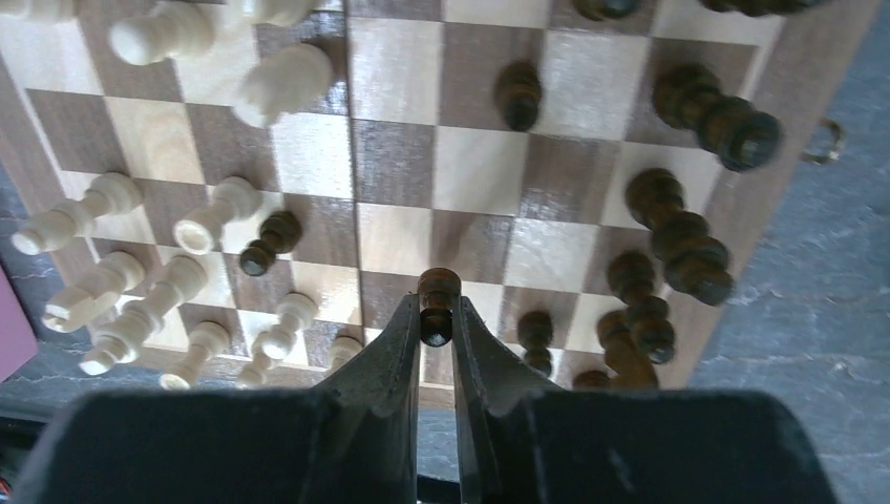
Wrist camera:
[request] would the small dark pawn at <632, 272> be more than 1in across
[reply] No.
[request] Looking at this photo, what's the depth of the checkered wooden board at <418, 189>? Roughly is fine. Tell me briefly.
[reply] The estimated depth of the checkered wooden board at <418, 189> from the camera is 6in.
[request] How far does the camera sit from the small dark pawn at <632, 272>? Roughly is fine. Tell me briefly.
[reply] The distance between the lens and the small dark pawn at <632, 272> is 6in.
